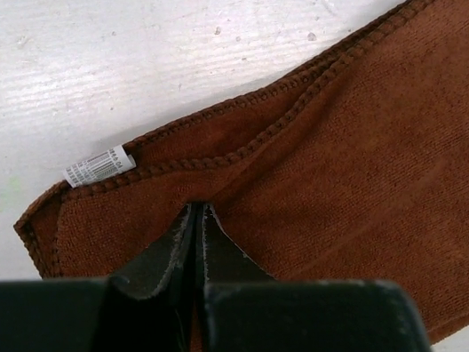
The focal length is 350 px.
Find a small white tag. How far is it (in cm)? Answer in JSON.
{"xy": [112, 163], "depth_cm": 13.7}
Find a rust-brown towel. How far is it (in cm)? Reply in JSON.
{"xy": [351, 169], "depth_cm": 14.8}
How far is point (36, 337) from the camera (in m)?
0.030
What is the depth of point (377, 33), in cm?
14.7
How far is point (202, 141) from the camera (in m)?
0.148
